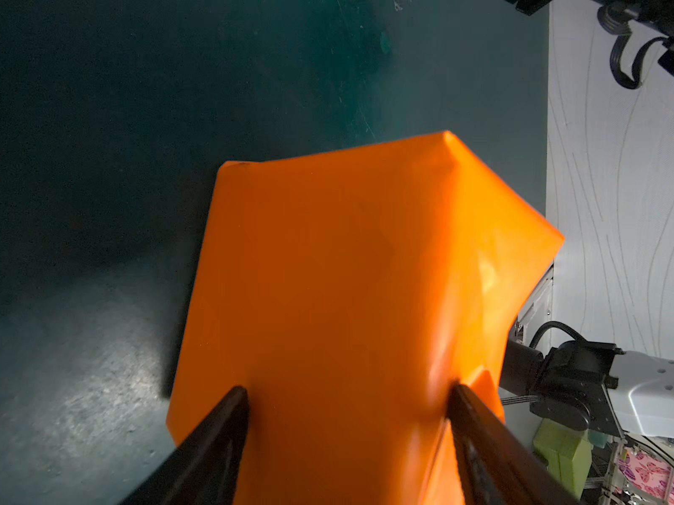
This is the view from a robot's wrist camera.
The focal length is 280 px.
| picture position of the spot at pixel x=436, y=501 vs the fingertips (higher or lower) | lower |
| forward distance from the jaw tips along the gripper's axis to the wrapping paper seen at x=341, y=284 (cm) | 0.8 |
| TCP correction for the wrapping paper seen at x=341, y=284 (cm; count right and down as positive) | (-0.2, -4.1) |
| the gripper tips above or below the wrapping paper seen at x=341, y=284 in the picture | below |
